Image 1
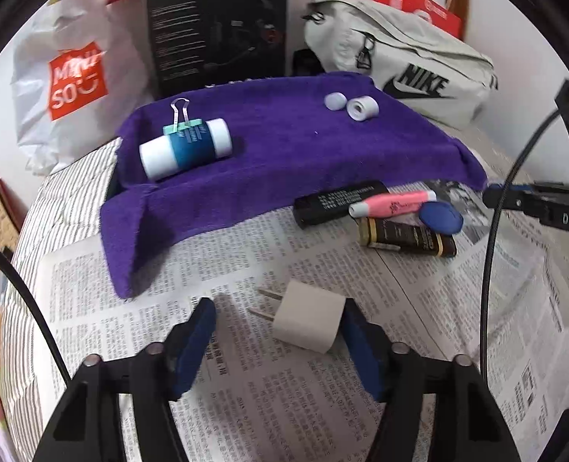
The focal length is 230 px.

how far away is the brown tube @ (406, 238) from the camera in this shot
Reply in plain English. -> Along the camera's viewing axis, the brown tube @ (406, 238) is 144 mm out.
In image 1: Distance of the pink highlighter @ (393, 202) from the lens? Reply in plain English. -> The photo places the pink highlighter @ (393, 202) at a depth of 157 mm.
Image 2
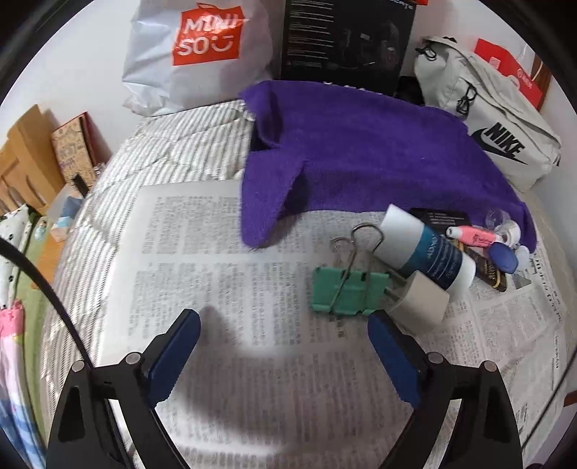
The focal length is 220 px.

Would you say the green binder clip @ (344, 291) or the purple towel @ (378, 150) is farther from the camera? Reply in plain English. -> From the camera's viewpoint, the farther of the green binder clip @ (344, 291) and the purple towel @ (378, 150) is the purple towel.
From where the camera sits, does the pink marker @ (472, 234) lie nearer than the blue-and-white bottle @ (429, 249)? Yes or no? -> No.
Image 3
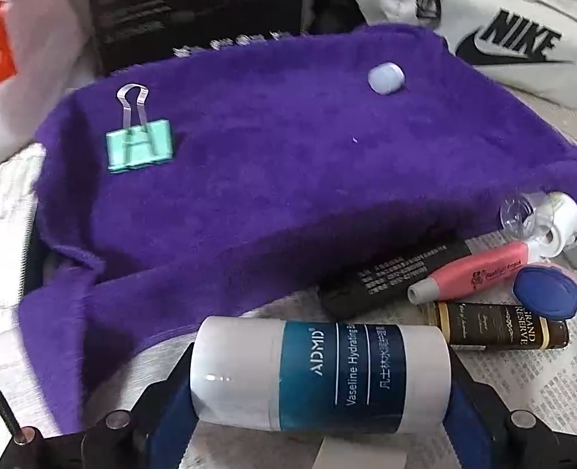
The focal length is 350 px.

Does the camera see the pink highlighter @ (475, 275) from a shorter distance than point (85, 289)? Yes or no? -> No.
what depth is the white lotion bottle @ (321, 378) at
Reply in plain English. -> The white lotion bottle @ (321, 378) sits 86 mm from the camera.
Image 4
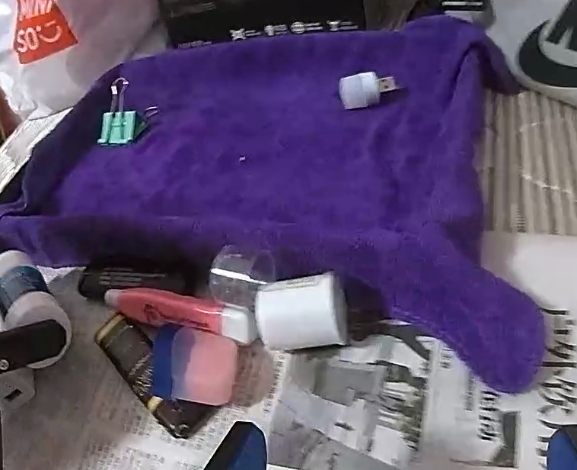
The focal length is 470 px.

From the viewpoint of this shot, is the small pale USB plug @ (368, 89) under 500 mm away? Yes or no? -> Yes.
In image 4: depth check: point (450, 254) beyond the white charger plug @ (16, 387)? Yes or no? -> No.
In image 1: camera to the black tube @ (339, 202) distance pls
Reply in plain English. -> In camera coordinates, the black tube @ (339, 202) has a depth of 160 mm.
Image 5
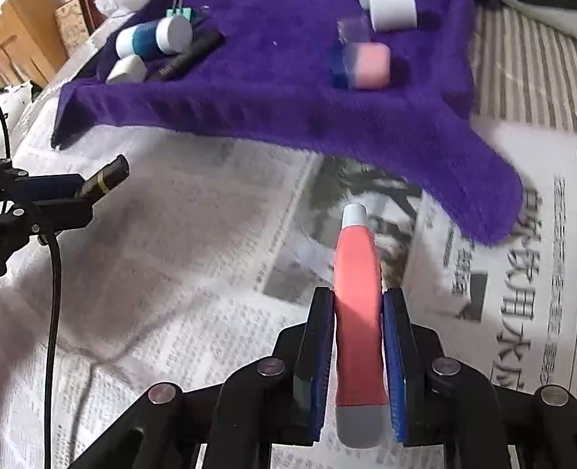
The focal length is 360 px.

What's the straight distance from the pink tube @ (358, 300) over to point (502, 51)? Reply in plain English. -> As the crow flies, the pink tube @ (358, 300) to point (502, 51) is 210 mm.
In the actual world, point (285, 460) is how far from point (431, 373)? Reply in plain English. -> Measured point to point, point (285, 460) and point (431, 373) are 83 mm apart.
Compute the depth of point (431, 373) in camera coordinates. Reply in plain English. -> Point (431, 373) sits 75 mm from the camera.
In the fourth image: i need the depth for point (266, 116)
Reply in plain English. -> As far as I can tell, point (266, 116) is 331 mm from the camera.
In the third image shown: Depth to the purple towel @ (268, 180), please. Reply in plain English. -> Looking through the camera, the purple towel @ (268, 180) is about 200 mm away.
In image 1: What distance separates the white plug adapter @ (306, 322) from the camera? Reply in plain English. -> The range from the camera to the white plug adapter @ (306, 322) is 96 mm.
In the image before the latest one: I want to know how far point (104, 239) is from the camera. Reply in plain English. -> Point (104, 239) sits 247 mm from the camera.
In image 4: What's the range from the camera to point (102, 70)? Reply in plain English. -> From the lens, point (102, 70) is about 454 mm away.
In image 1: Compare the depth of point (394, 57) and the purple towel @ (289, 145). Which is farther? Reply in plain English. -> Between the purple towel @ (289, 145) and point (394, 57), the one that lies farther from the camera is point (394, 57).
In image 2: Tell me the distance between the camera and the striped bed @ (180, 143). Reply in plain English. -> Along the camera's viewing axis, the striped bed @ (180, 143) is 211 mm out.
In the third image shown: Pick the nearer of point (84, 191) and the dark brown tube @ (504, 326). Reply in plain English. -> Measured from the camera, the closer of point (84, 191) and the dark brown tube @ (504, 326) is the dark brown tube @ (504, 326).
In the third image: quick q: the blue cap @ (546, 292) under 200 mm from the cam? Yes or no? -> Yes.
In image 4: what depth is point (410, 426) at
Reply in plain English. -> The scene depth at point (410, 426) is 160 mm.
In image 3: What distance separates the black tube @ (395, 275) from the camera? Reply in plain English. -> The black tube @ (395, 275) lies at roughly 150 mm from the camera.
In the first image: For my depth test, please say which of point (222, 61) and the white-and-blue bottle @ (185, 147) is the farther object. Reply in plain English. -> Between point (222, 61) and the white-and-blue bottle @ (185, 147), the more distant from the lens is point (222, 61).
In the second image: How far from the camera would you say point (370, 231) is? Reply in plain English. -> As far as I can tell, point (370, 231) is 156 mm from the camera.
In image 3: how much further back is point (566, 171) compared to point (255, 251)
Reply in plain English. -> The depth of point (566, 171) exceeds that of point (255, 251) by 39 mm.
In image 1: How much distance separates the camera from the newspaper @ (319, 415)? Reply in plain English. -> The z-distance from the camera to the newspaper @ (319, 415) is 85 mm.
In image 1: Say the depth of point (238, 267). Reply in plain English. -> As far as I can tell, point (238, 267) is 139 mm from the camera.
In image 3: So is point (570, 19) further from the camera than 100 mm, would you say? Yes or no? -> Yes.
